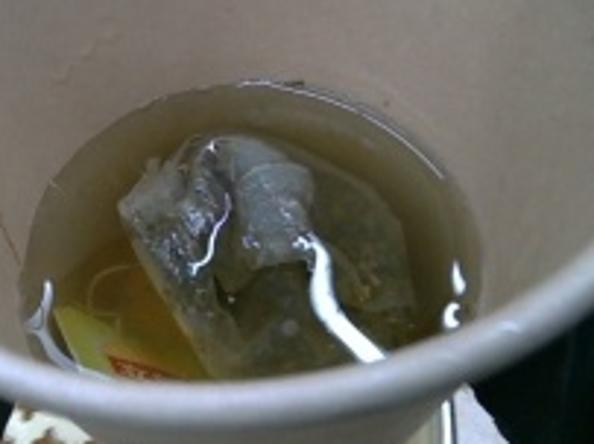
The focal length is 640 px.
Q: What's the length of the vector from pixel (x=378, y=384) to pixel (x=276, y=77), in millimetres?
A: About 82 millimetres apart.
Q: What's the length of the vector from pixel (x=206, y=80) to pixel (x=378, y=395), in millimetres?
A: About 84 millimetres apart.
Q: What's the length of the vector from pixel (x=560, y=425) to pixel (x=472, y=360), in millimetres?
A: About 39 millimetres apart.
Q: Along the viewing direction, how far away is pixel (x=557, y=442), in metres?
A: It's 0.080 metres away.
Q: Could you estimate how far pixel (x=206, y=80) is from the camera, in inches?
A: 4.6 inches.
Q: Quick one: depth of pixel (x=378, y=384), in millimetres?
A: 45 millimetres from the camera.
